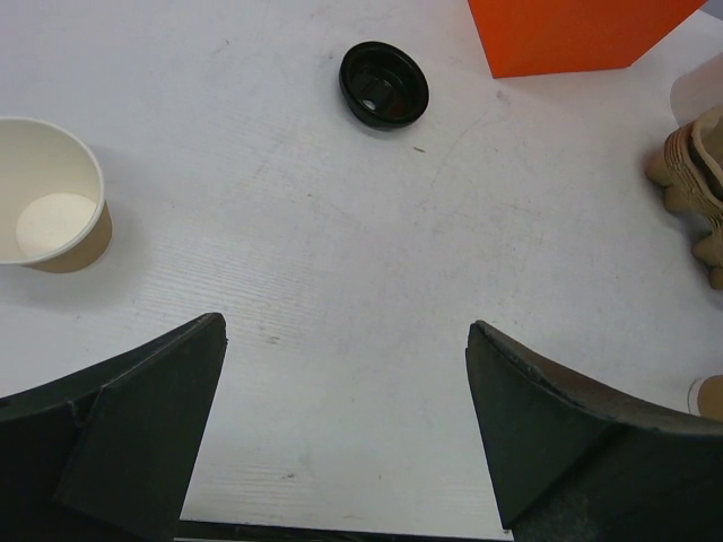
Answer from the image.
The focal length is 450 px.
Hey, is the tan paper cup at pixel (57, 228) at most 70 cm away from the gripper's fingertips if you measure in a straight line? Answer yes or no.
yes
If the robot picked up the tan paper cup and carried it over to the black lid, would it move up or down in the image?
up
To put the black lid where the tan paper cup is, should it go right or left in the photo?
left
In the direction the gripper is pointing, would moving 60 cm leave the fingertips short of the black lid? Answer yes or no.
no
